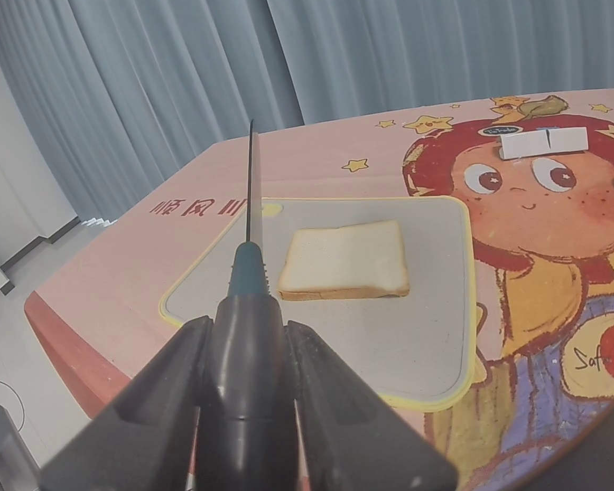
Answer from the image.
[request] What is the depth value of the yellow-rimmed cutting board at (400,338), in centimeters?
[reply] The distance between the lens and the yellow-rimmed cutting board at (400,338) is 17.7 cm.
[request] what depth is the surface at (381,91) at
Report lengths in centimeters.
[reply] In camera coordinates, the surface at (381,91) has a depth of 94.2 cm.
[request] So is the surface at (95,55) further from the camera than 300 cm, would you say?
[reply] no
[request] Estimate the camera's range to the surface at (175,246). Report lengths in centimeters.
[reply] From the lens, the surface at (175,246) is about 32.5 cm away.
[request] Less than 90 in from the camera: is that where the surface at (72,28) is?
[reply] yes
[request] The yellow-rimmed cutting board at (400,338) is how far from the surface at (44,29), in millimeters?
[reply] The estimated distance from the yellow-rimmed cutting board at (400,338) to the surface at (44,29) is 2534 mm.
